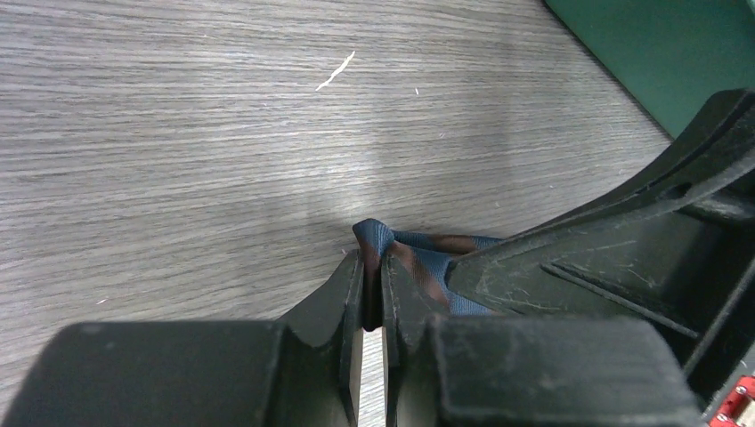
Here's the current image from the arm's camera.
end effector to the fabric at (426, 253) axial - 0.018 metres
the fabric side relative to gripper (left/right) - right
